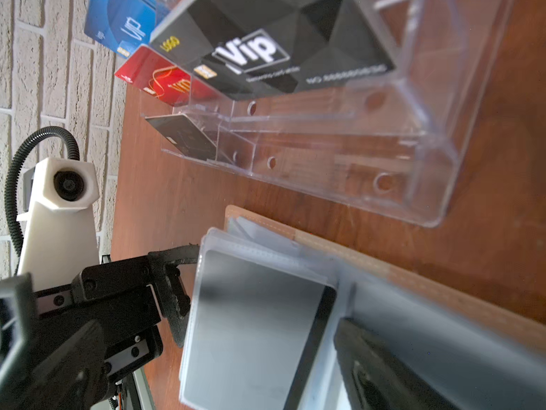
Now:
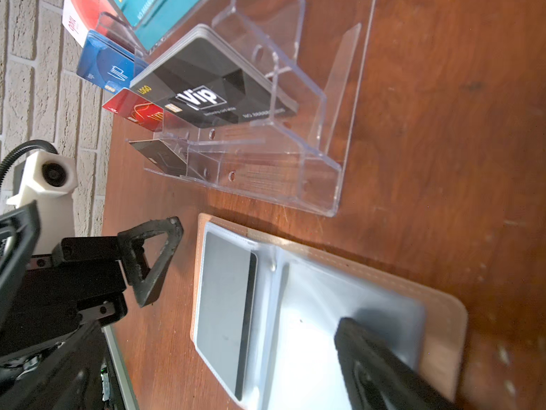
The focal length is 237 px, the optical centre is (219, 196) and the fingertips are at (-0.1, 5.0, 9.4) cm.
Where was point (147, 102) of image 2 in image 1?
[170, 65]
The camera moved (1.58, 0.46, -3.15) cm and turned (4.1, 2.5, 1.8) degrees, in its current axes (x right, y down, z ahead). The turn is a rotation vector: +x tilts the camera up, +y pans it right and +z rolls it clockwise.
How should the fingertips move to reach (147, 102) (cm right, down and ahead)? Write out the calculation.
In image 1: (170, 65)
Lens distortion: small
With the camera's turn undone = (170, 65) rotated by (-4.1, -2.5, -1.8) degrees = (157, 87)
Shift in y = 87 - 102 = -15 px
Pixels from centre = 87 - 196 = -109 px
Depth = (focal length * move down - pixels from centre * move ahead) / shift = (237 * 0.46 - (-109) * (-3.15)) / (-15) = (109.02 - 343.35) / (-15) = -234.33 / (-15) = 15.6 cm
Right of the camera: about -4.7 cm
Down from the camera: about -5.8 cm
Offset = (right, down, depth) - fingertips = (-4.7, -5.8, 15.6) - (-0.1, 5.0, 9.4) = (-4.6, -10.8, 6.2) cm
Between the fingers? no
